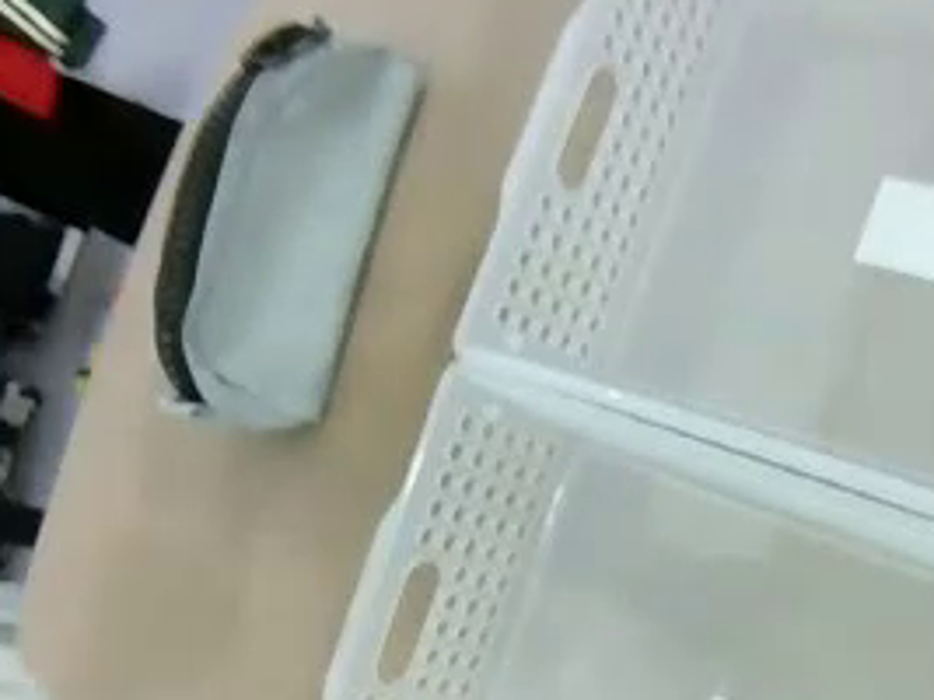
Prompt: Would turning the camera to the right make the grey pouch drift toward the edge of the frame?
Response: yes

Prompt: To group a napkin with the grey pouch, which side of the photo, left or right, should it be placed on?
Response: left

